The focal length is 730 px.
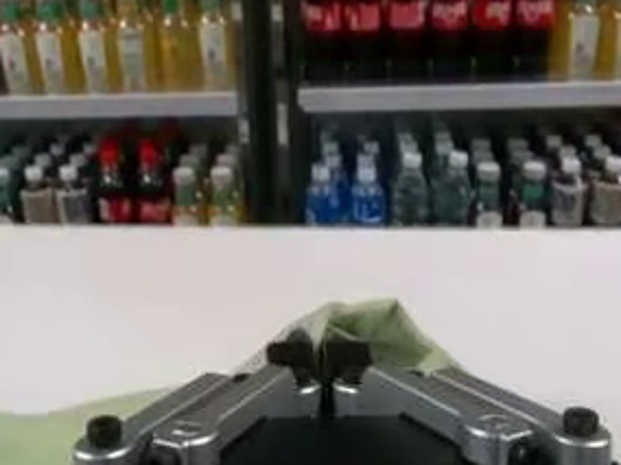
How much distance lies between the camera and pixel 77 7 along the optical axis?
4.200 ft

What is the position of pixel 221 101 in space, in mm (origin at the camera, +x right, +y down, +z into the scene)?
(-154, -227, 1245)

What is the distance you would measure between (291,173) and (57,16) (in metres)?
0.499

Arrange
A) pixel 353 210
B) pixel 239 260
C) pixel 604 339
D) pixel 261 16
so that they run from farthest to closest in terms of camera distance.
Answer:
pixel 353 210 → pixel 261 16 → pixel 239 260 → pixel 604 339

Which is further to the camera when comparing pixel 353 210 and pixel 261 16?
pixel 353 210

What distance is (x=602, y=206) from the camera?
127.9 centimetres

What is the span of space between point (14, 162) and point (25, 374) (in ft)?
3.682

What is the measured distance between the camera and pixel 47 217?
1.370m

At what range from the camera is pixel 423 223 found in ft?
4.361

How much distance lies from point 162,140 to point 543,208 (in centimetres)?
72.3

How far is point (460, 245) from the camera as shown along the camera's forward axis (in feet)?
1.759

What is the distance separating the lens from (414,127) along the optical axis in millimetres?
1460

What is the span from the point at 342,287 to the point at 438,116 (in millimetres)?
1049

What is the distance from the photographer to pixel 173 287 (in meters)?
0.494

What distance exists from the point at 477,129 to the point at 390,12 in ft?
1.180

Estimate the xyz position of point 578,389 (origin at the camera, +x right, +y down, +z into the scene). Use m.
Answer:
(0.141, 0.082, 0.386)

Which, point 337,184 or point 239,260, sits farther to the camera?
point 337,184

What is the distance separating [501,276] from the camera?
49.5 centimetres

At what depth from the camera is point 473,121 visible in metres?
1.477

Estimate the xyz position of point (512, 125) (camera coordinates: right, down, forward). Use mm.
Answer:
(411, -219, 1472)

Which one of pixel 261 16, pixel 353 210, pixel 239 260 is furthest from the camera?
pixel 353 210

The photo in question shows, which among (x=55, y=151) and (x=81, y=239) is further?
(x=55, y=151)

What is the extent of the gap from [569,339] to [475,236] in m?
0.139
